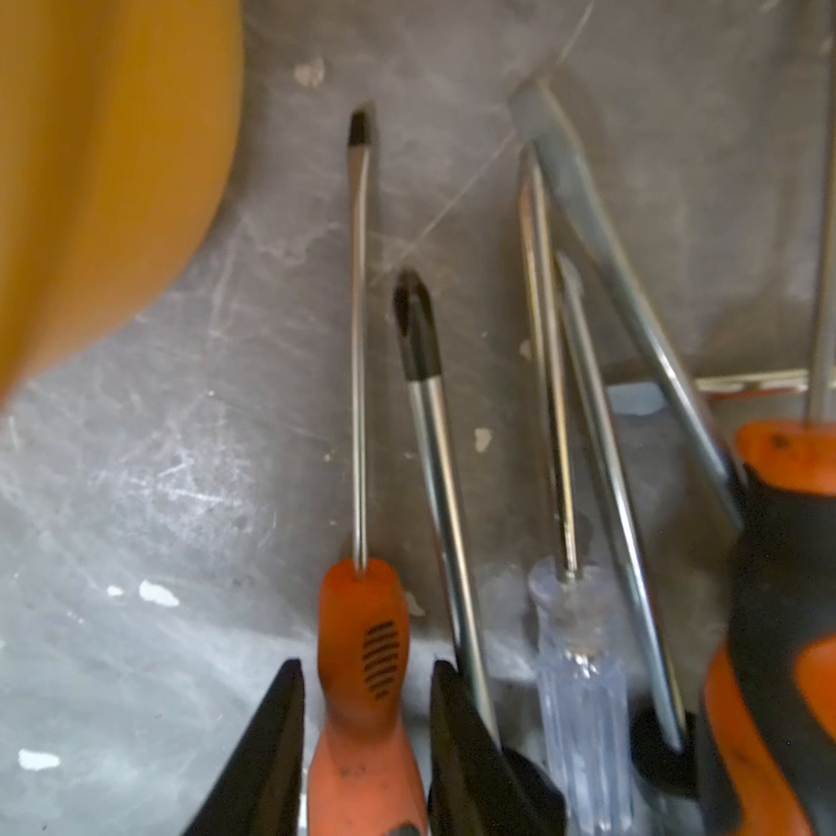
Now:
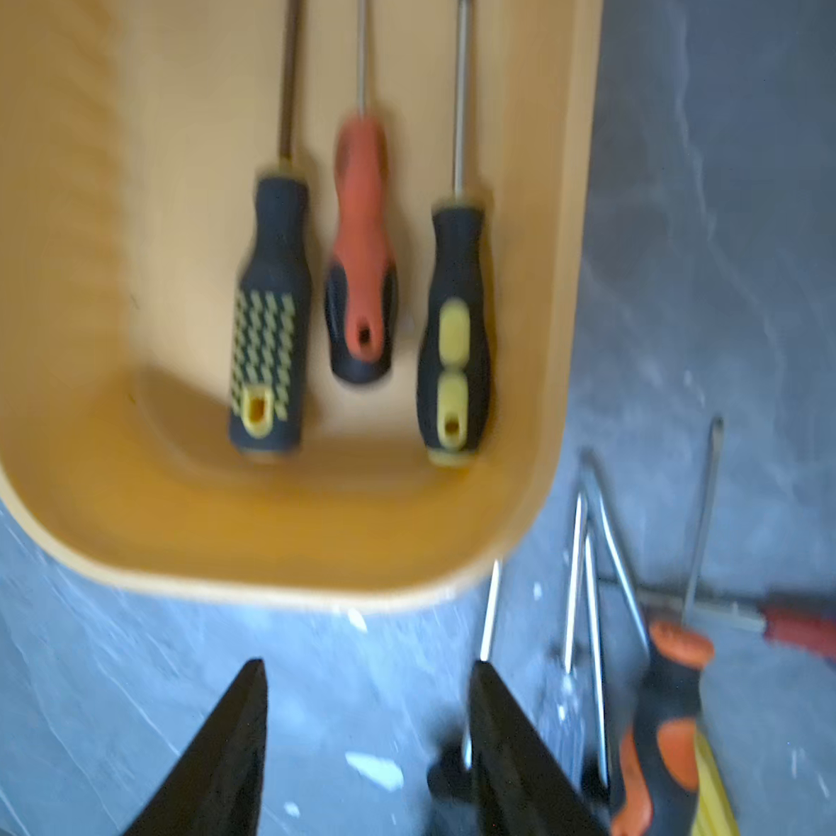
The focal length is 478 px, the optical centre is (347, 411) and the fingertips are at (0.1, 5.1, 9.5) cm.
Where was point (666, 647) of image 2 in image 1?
[794, 479]
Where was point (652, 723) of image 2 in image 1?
[780, 646]
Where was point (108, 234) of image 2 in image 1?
out of view
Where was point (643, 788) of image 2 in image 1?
[780, 784]
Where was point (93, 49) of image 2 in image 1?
out of view
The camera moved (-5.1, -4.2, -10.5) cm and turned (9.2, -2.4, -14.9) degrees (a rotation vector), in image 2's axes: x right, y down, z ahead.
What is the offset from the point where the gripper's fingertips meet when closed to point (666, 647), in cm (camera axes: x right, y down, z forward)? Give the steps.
Same point in image 1: (794, 479)
Lens distortion: small
Corrected for the turn = (794, 479) rotated by (-9.2, 2.4, 14.9) degrees = (814, 693)
Disparity in x = 814 - 666 = 148 px
Pixels from centre = 814 - 347 = 467 px
Depth = (focal length * move right - pixels from centre * move ahead) / disparity = (478 * (-5.1) - 467 * (-10.5)) / 148 = (-2437.8 - (-4903.5)) / 148 = 2465.7 / 148 = 16.7 cm
Right of the camera ~ 11.2 cm
Down from the camera ~ 7.7 cm
From the fingertips = (right, down, depth) - fingertips = (11.2, 7.7, 16.7) - (0.1, 5.1, 9.5) = (11.1, 2.6, 7.2) cm
Between the fingers? no
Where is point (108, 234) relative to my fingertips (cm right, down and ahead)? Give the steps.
Same point in image 1: out of view, so can't triangulate
Depth by eye ~ 18.5 cm
Right of the camera ~ -9.3 cm
Down from the camera ~ -6.4 cm
From the fingertips = (right, down, depth) - fingertips = (-9.3, -6.4, 18.5) - (0.1, 5.1, 9.5) = (-9.4, -11.5, 9.0) cm
Between the fingers? no
